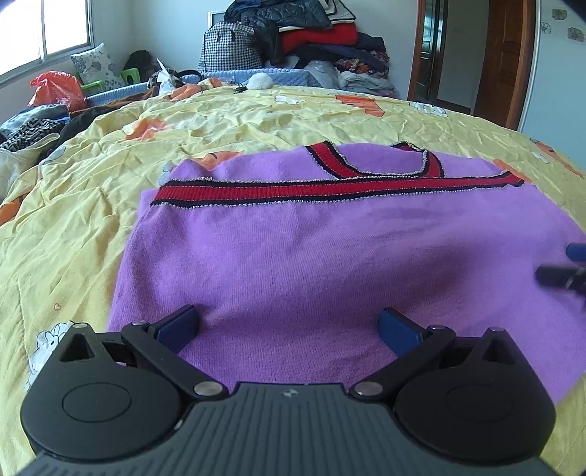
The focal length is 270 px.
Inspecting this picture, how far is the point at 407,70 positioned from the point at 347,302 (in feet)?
8.080

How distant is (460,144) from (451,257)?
0.325 meters

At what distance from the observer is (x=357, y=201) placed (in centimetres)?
21.7

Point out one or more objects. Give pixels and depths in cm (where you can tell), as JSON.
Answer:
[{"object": "orange bag", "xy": [59, 88]}, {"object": "wooden door", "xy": [502, 59]}, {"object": "checked bag", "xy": [227, 48], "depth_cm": 135.5}, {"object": "purple knit sweater", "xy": [311, 264], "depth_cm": 16.9}, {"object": "yellow bedspread", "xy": [92, 205], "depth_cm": 21.8}]

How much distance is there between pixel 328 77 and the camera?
1578 millimetres

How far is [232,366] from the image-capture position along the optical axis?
0.124 metres

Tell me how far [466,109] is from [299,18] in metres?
3.053

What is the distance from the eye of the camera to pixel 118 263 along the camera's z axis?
17.2 centimetres

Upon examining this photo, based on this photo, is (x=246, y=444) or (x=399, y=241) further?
(x=399, y=241)

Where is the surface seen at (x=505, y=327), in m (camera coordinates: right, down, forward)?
(0.143, 0.054, 0.133)

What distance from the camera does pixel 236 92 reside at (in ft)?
1.908

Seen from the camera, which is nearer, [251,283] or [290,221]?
[251,283]

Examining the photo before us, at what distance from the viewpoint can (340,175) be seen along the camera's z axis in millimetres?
256

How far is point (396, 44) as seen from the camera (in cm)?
166.4

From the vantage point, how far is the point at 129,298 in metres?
0.145

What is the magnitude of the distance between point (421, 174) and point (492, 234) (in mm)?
109

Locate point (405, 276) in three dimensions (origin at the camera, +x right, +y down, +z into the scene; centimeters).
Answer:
(7.2, 1.9, 15.9)

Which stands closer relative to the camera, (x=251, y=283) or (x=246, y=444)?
(x=246, y=444)
